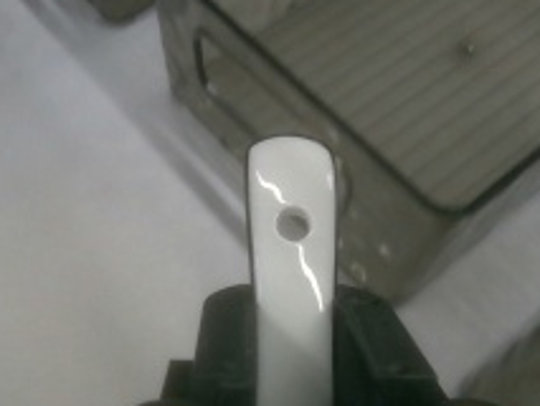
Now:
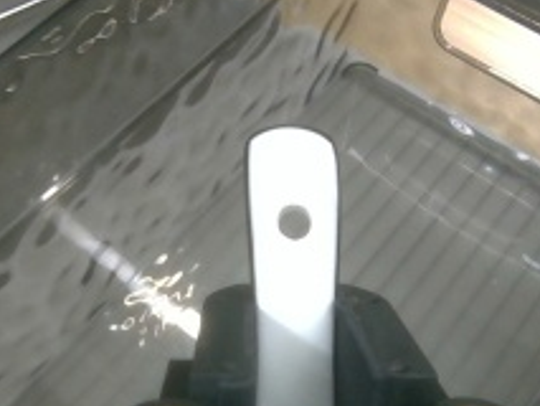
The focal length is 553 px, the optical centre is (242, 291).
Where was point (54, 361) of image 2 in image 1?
[257, 33]
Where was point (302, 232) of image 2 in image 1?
moved
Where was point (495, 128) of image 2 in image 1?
out of view
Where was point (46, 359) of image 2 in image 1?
[253, 27]
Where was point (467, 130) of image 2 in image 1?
out of view
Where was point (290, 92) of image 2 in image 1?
out of view
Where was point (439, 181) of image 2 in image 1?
out of view
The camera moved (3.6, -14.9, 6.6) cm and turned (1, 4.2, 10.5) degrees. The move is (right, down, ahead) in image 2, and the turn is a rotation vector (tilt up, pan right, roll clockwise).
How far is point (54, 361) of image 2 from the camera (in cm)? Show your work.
Same point in image 1: (257, 33)
Lens distortion: small
Without the rotation = (257, 33) rotated by (-1, -4.2, -10.5) degrees = (170, 49)
Parallax in y = 49 - 361 = -312 px
Pixels from centre = 49 - 291 = -242 px
Depth = (focal length * move down - pixels from centre * move ahead) / parallax = (553 * (-14.9) - (-242) * 6.6) / (-312) = (-8239.7 - (-1597.2)) / (-312) = -6642.5 / (-312) = 21.3 cm
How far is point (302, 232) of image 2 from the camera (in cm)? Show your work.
Same point in image 1: it moved, so can't triangulate
Estimated depth ≈ 8.6 cm
